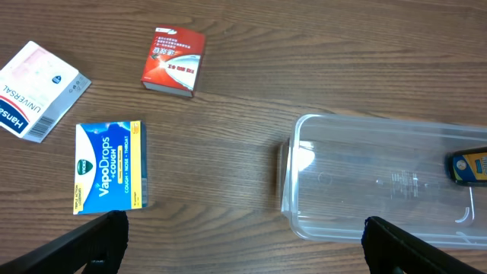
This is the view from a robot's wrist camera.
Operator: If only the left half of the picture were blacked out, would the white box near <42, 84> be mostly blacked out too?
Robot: yes
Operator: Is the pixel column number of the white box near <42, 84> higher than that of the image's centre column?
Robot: no
